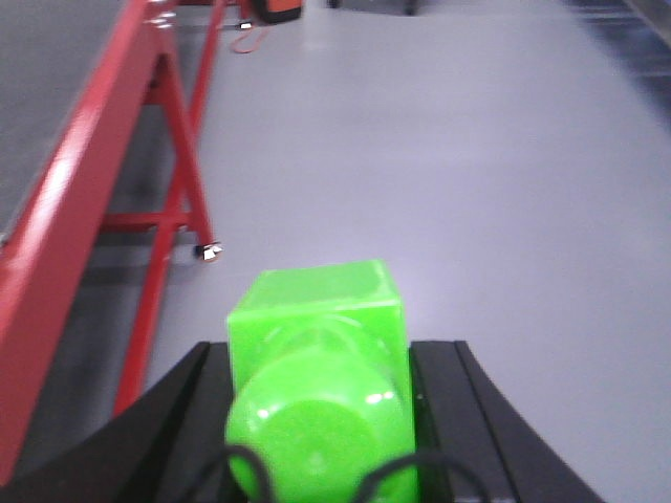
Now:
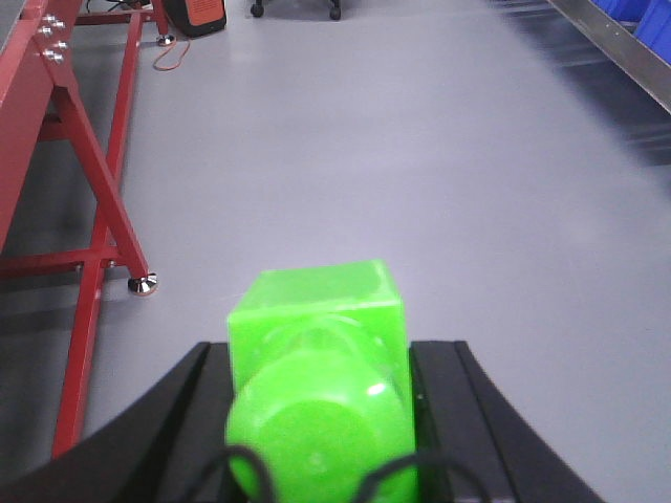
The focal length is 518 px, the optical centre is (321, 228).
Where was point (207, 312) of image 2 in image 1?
hidden
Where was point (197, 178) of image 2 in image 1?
[264, 158]
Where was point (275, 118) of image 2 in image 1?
[342, 107]
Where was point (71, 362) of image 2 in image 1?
[142, 312]
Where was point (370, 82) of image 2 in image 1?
[439, 78]
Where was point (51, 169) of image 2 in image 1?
[131, 138]
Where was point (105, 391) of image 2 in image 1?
[167, 344]
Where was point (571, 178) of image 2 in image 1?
[640, 189]
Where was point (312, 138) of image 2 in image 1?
[377, 129]
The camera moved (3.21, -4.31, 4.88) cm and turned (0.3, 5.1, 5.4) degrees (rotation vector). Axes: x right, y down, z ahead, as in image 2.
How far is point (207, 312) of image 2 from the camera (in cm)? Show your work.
In image 1: hidden, so can't triangulate
Depth ~ 139.6 cm
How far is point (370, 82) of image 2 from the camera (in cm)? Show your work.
In image 1: (439, 78)
Lens distortion: small
Without the rotation = (439, 78) rotated by (-0.3, -5.1, -5.4) degrees = (377, 75)
Disparity in x = 377 - 370 = 7 px, too small to triangulate
Depth ~ 217.1 cm
